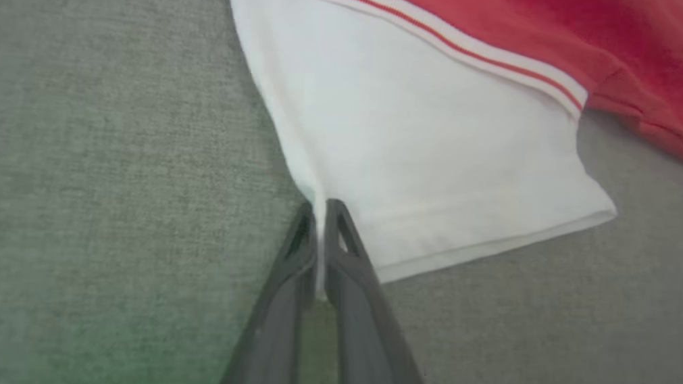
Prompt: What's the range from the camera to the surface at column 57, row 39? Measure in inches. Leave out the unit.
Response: 3.6

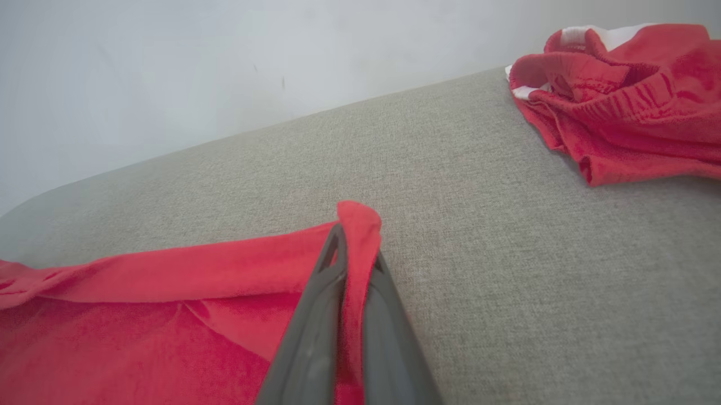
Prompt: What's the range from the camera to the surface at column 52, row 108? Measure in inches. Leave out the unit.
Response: 19.4

